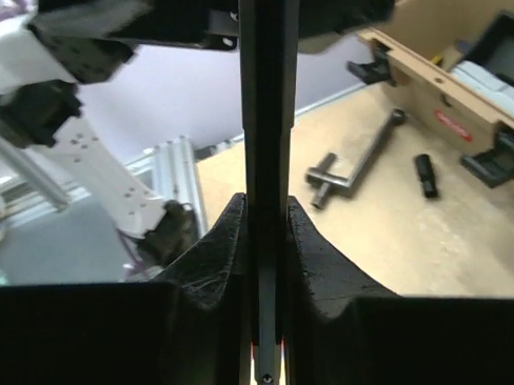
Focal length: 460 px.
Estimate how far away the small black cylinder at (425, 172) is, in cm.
73.0
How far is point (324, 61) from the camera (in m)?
0.91
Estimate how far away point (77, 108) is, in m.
0.53
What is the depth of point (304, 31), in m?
0.15
